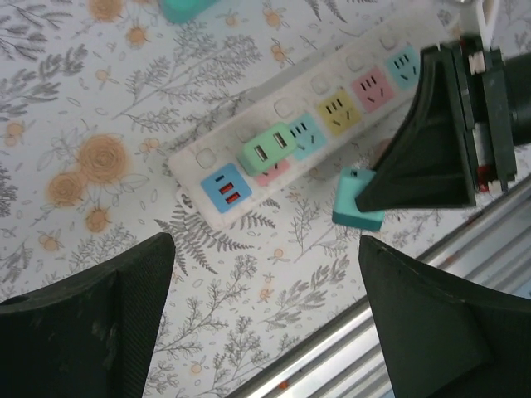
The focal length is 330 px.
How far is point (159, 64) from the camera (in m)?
0.306
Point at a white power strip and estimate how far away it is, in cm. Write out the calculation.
Location: (353, 89)
Edge pixels: (295, 79), (338, 147)
Size in the image = √((338 − 295)² + (147 − 79)²) = 80 px
Real size ≈ 7.5 cm
Distance from the camera = focal length × real size ÷ size in the image = 330 × 7.5 ÷ 80 = 30.9 cm
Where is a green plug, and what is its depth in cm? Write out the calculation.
Location: (274, 144)
Edge pixels: (258, 136), (276, 162)
Size in the image = √((276 − 258)² + (162 − 136)²) = 32 px
Real size ≈ 2.4 cm
Distance from the camera = focal length × real size ÷ size in the image = 330 × 2.4 ÷ 32 = 24.8 cm
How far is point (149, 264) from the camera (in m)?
0.119
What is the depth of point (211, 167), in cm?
28.4
